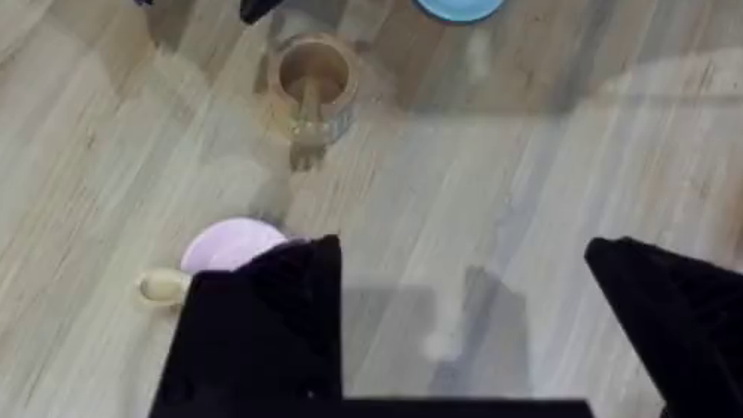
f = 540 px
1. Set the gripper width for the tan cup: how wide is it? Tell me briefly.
Roughly 5.3 centimetres.
